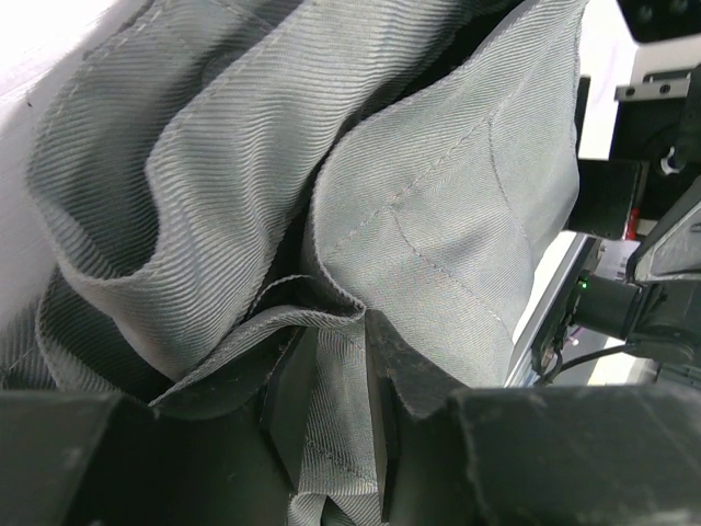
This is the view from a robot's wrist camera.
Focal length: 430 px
<question>Determine whether the surface at 144,88 is located at a distance greater than 14 centimeters from the camera.</question>
<answer>no</answer>
<question>Quick check: how far is the surface at 533,38 from the surface at 144,88?</question>
<answer>The surface at 144,88 lies at a distance from the surface at 533,38 of about 11 centimeters.</answer>
<question>How far away from the viewer does the surface at 181,328 sit?</question>
<answer>Relative to the camera, the surface at 181,328 sits at a depth of 9 centimeters.</answer>
<question>Please verify whether the lens is less than 20 centimeters from the surface at 368,468.</question>
<answer>yes</answer>
